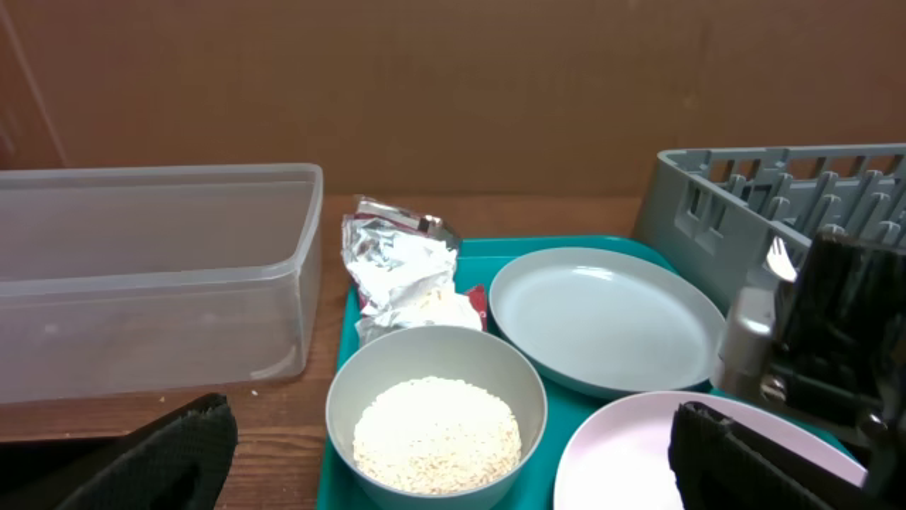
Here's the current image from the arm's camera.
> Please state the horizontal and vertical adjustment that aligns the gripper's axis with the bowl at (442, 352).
Move the gripper 0.8 centimetres to the left and 11.7 centimetres down.
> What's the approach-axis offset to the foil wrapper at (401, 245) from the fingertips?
28.2 centimetres or so.
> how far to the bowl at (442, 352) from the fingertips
21.0 centimetres.
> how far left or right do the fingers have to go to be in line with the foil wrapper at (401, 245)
It's 4.6 centimetres to the left.
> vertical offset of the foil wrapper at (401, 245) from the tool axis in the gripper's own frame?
It's 9.0 centimetres down.
